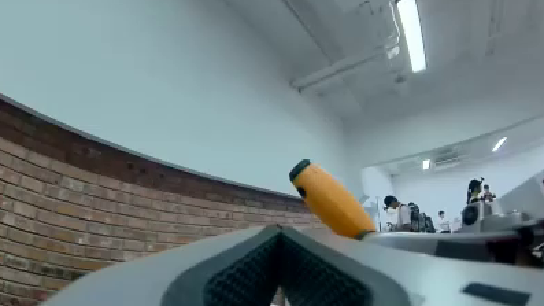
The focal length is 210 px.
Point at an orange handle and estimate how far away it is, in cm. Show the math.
Location: (333, 201)
Endpoints: (317, 216), (346, 188)
Span in the image = √((346 − 317)² + (216 − 188)²) = 40 px
Physical span ≈ 2.6 cm
Distance from the camera = focal length × physical span / span in the image = 210 × 2.6 / 40 = 13.7 cm
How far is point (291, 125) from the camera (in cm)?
230.3
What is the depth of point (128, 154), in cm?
100.5
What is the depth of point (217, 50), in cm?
165.5
